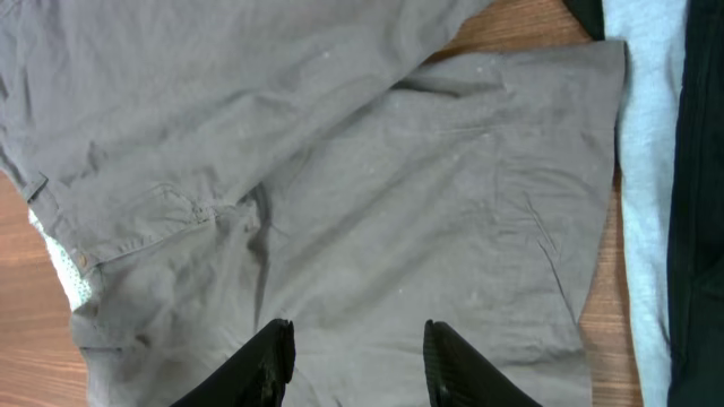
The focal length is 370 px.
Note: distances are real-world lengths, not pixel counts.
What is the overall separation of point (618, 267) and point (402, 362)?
6.43 inches

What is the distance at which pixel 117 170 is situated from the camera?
342 millimetres

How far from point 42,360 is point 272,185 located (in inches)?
17.19

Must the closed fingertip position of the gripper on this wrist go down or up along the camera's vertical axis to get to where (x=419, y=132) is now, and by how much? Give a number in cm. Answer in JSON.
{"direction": "up", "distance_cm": 8.1}

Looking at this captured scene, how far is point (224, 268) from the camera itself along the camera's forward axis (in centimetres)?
32.2

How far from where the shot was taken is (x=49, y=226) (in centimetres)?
39.2

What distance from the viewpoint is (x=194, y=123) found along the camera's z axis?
300 mm

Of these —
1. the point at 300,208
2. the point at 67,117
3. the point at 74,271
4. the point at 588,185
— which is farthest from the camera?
the point at 74,271

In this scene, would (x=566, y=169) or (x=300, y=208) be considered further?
(x=300, y=208)

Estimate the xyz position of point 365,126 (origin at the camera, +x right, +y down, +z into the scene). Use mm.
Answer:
(5, -53, 252)

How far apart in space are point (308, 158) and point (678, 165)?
21.8cm

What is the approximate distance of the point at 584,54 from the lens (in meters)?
0.20

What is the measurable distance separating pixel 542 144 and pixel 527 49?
5.5 centimetres

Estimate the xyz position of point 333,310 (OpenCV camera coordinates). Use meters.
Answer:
(-0.020, 0.087, 0.296)

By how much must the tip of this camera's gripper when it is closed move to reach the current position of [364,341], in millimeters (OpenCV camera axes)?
(5, 76, 198)

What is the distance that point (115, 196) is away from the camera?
1.149ft

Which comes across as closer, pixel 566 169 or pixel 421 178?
pixel 566 169

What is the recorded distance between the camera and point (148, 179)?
0.33 m

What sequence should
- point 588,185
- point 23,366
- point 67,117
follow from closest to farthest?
point 588,185
point 67,117
point 23,366

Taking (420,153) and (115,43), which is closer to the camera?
(420,153)

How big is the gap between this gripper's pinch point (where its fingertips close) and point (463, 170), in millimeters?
167

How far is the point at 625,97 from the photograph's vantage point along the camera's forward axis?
19.1 cm

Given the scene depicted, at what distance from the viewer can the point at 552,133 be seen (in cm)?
21.4

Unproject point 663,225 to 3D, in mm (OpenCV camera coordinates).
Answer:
(165, 12, 197)

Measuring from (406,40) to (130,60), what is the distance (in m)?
0.24

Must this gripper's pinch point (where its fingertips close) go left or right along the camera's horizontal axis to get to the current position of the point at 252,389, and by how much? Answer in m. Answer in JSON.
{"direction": "left", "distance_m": 0.019}

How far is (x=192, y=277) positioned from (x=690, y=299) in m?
0.36
